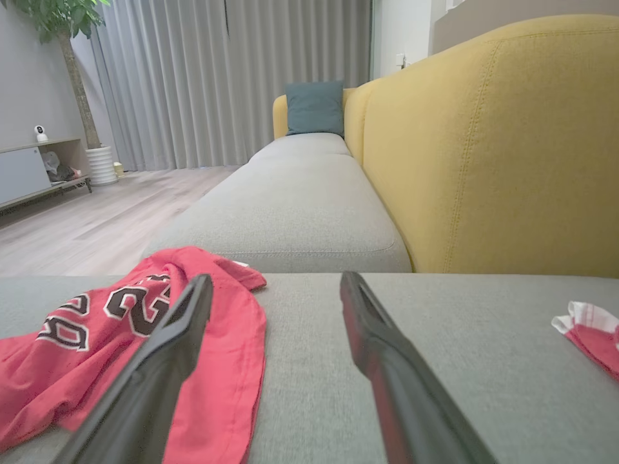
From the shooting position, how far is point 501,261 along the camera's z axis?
0.520 metres

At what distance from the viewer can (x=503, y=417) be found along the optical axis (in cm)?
21.5

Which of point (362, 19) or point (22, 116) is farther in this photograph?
point (362, 19)

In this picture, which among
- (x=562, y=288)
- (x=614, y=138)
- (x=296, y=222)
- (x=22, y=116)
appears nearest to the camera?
(x=562, y=288)

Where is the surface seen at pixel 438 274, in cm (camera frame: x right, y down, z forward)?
(16.6, 5.7, 43.0)

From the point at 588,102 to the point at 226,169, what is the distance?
337.9cm

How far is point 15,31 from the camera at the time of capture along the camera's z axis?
7.790 ft

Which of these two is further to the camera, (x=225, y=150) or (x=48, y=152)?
(x=225, y=150)

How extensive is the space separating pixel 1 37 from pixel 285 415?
3.570m

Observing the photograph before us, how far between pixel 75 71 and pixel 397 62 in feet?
9.506

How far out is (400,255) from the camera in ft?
2.045

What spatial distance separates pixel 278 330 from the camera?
30.0cm

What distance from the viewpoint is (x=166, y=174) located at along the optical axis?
352.9cm

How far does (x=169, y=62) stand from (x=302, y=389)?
13.329 ft

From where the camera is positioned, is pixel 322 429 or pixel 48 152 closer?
pixel 322 429

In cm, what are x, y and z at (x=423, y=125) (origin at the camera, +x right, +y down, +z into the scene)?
(20.5, -19.3, 62.2)

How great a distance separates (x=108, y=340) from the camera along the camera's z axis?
0.261 meters

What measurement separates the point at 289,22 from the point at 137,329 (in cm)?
372.0

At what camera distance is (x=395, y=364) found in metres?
0.074

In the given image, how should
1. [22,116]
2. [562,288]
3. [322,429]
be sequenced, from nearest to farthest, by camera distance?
[322,429], [562,288], [22,116]

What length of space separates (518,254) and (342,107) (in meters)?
2.424

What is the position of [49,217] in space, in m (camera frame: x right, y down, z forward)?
(-1.886, -0.115, 2.107)

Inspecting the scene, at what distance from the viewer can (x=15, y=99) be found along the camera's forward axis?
2372mm
